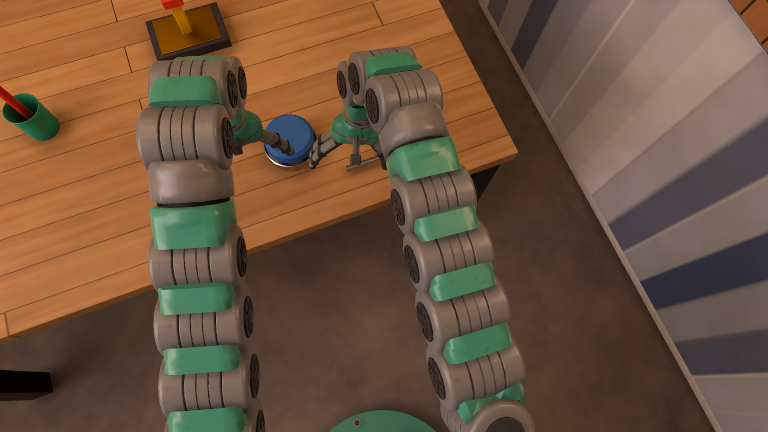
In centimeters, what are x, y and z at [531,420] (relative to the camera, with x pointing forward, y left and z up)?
(63.4, -18.4, -25.5)

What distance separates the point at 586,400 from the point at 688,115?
1.010m

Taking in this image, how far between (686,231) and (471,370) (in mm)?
1248

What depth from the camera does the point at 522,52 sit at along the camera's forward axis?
6.884 feet

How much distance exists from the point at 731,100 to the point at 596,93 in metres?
0.520

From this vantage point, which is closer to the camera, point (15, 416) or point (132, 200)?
point (132, 200)

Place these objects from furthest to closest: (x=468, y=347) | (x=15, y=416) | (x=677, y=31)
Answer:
(x=15, y=416) > (x=677, y=31) > (x=468, y=347)

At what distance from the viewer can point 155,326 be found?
22.64 inches

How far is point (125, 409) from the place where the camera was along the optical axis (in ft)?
5.626

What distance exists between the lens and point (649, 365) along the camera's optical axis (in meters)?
1.830

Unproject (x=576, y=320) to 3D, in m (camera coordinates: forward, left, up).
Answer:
(1.872, -0.709, -0.385)

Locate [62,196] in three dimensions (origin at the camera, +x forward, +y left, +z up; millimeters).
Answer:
(1133, 717, 43)

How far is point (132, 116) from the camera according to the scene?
1.204 metres

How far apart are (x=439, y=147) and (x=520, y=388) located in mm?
320

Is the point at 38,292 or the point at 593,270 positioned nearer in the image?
the point at 38,292

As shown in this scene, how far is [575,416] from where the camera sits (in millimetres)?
1765

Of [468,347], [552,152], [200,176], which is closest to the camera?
[200,176]

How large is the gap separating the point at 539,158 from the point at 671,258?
638 millimetres

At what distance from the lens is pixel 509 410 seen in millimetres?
625

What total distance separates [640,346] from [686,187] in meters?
0.666

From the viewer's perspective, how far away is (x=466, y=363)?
0.629 m

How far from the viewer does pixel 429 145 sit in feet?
2.097

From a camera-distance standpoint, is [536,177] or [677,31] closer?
[677,31]
